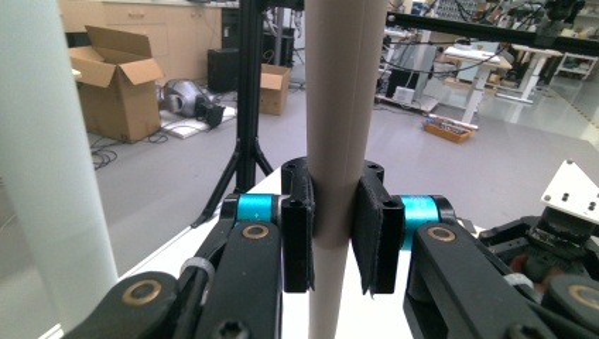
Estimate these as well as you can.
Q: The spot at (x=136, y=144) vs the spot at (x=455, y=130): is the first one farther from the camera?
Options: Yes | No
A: No
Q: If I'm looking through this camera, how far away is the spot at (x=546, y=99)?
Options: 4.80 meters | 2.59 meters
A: 4.80 meters
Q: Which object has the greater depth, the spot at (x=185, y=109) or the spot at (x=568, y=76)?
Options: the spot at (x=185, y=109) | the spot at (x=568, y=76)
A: the spot at (x=568, y=76)
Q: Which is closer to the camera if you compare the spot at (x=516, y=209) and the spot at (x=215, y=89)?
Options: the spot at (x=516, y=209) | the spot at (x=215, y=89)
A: the spot at (x=516, y=209)
